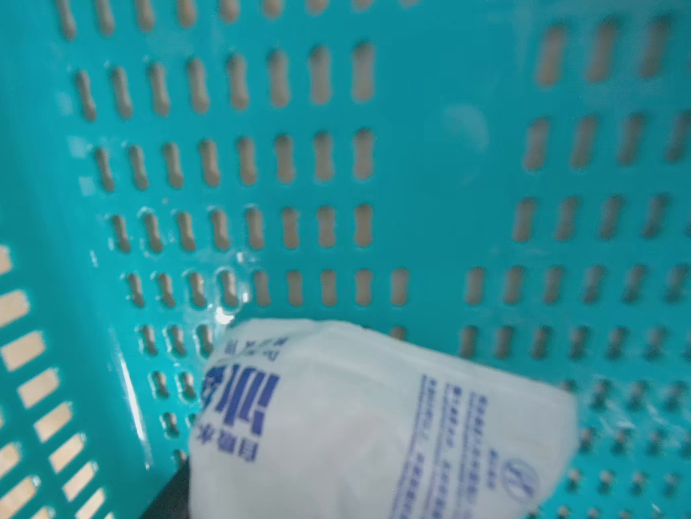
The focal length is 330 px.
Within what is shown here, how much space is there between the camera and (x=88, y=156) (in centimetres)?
7.4

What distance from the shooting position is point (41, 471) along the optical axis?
81 millimetres

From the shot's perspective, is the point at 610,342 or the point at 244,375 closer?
the point at 244,375

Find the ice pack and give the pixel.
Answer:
(376, 437)

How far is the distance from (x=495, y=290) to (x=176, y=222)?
8.1cm

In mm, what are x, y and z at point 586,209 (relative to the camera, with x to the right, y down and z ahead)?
(53, -10, 82)

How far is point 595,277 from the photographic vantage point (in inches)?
3.48

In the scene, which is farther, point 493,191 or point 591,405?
point 591,405

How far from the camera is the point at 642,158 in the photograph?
3.09 inches

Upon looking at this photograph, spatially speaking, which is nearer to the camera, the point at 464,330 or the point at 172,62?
the point at 172,62

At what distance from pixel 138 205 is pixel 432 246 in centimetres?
7.3

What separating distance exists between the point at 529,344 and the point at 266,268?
2.78 inches

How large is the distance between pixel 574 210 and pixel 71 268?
12.7cm

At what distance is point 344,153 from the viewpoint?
0.076m

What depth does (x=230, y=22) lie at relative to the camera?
6.7 cm

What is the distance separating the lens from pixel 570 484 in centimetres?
11.1

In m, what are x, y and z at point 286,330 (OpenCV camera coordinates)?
(-0.015, 0.016, 0.081)

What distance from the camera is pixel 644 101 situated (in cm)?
7.5
